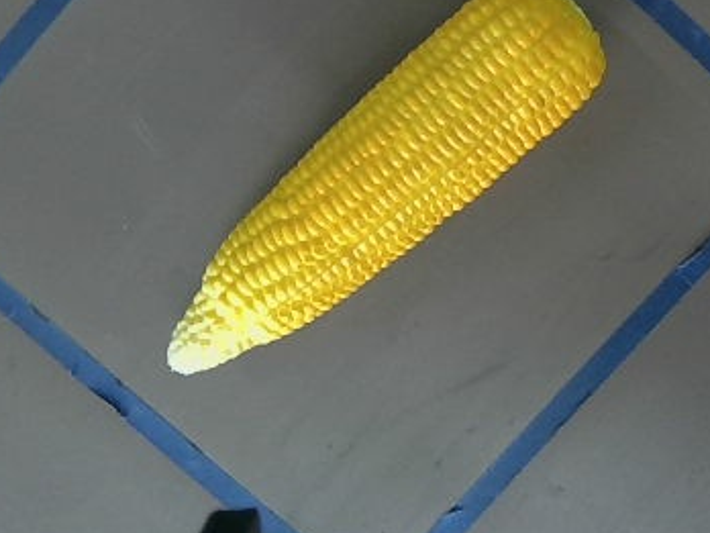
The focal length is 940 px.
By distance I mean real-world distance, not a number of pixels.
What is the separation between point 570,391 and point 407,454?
6.6 cm

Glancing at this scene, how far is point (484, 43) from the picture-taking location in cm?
29.2

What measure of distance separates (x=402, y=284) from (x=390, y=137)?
7.2cm

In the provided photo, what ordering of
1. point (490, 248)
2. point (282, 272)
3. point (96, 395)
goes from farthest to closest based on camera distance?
1. point (96, 395)
2. point (490, 248)
3. point (282, 272)

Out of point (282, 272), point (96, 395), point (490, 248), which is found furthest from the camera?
point (96, 395)

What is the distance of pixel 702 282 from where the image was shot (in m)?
0.340

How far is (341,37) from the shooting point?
13.38 inches

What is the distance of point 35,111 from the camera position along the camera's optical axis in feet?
1.171

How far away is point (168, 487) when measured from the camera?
0.377 metres

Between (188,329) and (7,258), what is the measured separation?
0.085m

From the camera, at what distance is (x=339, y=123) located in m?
0.315

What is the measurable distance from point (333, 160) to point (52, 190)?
4.58 inches

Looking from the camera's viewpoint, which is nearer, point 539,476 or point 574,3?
point 574,3

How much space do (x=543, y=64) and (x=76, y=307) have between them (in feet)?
0.644

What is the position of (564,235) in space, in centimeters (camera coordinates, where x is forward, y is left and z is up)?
(34.3, -7.7, 1.1)

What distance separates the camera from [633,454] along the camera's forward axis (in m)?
0.354

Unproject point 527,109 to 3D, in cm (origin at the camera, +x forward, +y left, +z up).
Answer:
(29.5, -5.5, 5.0)

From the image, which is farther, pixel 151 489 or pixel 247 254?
pixel 151 489

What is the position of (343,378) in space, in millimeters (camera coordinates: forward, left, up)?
(363, 4, -42)

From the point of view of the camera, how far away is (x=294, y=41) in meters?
0.342

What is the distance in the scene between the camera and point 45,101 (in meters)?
0.356

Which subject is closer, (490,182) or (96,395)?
(490,182)

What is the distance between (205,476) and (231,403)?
0.030 m
